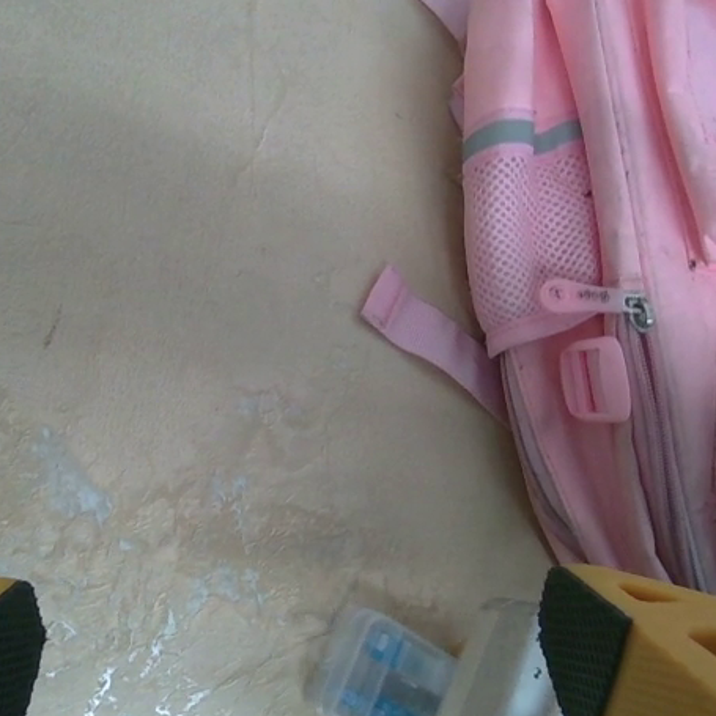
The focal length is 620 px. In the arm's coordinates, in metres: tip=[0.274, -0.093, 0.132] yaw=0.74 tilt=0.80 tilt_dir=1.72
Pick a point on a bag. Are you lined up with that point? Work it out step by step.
Bag: at (625, 121)
Where the gripper would land, going straight down: (100, 538)
Offset right in the image ≈ 0.164 m
Offset up in the image ≈ 0.151 m
Image right, in the arm's axes = (cos(yaw), sin(yaw)) = (cos(0.74), sin(0.74)) = (0.738, 0.674)
Image up, in the arm's axes = (-sin(yaw), cos(yaw)) = (-0.674, 0.738)
Move = offset right × image right + offset up × image up = 0.164 × (0.738, 0.674) + 0.151 × (-0.674, 0.738) = (0.019, 0.222) m
New position = tip + move = (0.274, -0.093) + (0.019, 0.222) = (0.293, 0.129) m
Distance to move = √(0.019² + 0.222²) = 0.223 m
Lined up (within 0.02 m)? 0.223 ≥ 0.02, so no
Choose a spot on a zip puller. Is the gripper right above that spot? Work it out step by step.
Zip puller: at (565, 298)
Where the gripper would land, going straight down: (100, 538)
Offset right in the image ≈ 0.162 m
Offset up in the image ≈ 0.089 m
Image right, in the arm's axes = (cos(yaw), sin(yaw)) = (cos(0.74), sin(0.74)) = (0.738, 0.674)
Image up, in the arm's axes = (-sin(yaw), cos(yaw)) = (-0.674, 0.738)
Move = offset right × image right + offset up × image up = 0.162 × (0.738, 0.674) + 0.089 × (-0.674, 0.738) = (0.060, 0.175) m
New position = tip + move = (0.274, -0.093) + (0.060, 0.175) = (0.334, 0.082) m
Distance to move = √(0.060² + 0.175²) = 0.185 m
Lined up (within 0.02 m)? 0.185 ≥ 0.02, so no
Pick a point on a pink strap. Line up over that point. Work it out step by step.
Pink strap: at (413, 323)
Where the gripper would land, going straight down: (100, 538)
Offset right in the image ≈ 0.128 m
Offset up in the image ≈ 0.087 m
Image right, in the arm's axes = (cos(yaw), sin(yaw)) = (cos(0.74), sin(0.74)) = (0.738, 0.674)
Image up, in the arm's axes = (-sin(yaw), cos(yaw)) = (-0.674, 0.738)
Move = offset right × image right + offset up × image up = 0.128 × (0.738, 0.674) + 0.087 × (-0.674, 0.738) = (0.036, 0.150) m
New position = tip + move = (0.274, -0.093) + (0.036, 0.150) = (0.310, 0.057) m
Distance to move = √(0.036² + 0.150²) = 0.154 m
Already lined up (within 0.02 m)? 0.154 ≥ 0.02, so no
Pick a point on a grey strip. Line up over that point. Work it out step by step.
Grey strip: at (502, 132)
Where the gripper would land, going straight down: (100, 538)
Offset right in the image ≈ 0.137 m
Offset up in the image ≈ 0.156 m
Image right, in the arm's axes = (cos(yaw), sin(yaw)) = (cos(0.74), sin(0.74)) = (0.738, 0.674)
Image up, in the arm's axes = (-sin(yaw), cos(yaw)) = (-0.674, 0.738)
Move = offset right × image right + offset up × image up = 0.137 × (0.738, 0.674) + 0.156 × (-0.674, 0.738) = (-0.004, 0.207) m
New position = tip + move = (0.274, -0.093) + (-0.004, 0.207) = (0.270, 0.114) m
Distance to move = √((-0.004)² + 0.207²) = 0.207 m
Already lined up (within 0.02 m)? 0.207 ≥ 0.02, so no
